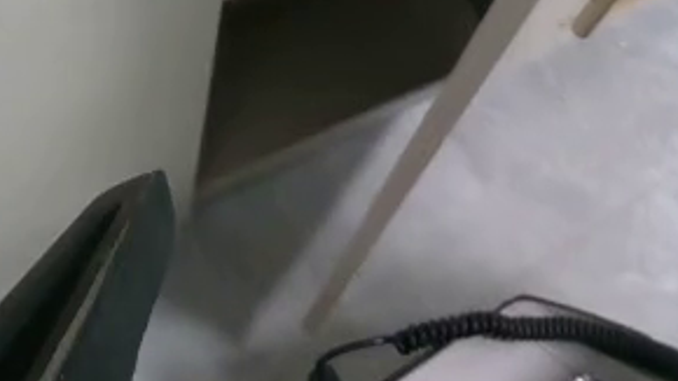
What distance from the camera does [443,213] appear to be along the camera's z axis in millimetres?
940

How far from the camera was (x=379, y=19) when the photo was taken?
907mm

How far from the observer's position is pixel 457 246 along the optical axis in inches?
36.67

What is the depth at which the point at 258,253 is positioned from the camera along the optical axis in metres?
0.859

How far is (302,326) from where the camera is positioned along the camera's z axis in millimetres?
844

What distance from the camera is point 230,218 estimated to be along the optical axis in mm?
860
